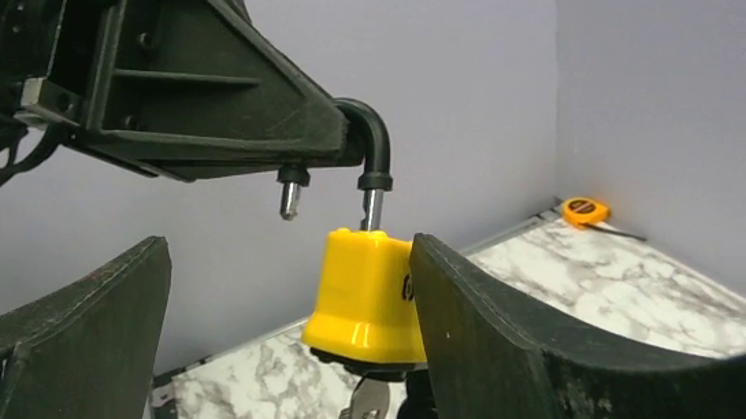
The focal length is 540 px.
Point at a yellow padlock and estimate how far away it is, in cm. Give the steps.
Position in the image: (364, 319)
Edges: (364, 230), (364, 362)
Size in the image = 362 - 230 = 132 px
Actual size ≈ 3.6 cm
Depth = focal length · actual size / size in the image = 540 · 3.6 / 132 = 14.7 cm
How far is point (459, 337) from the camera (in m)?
0.101
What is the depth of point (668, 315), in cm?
67.7
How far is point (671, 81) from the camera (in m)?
0.680
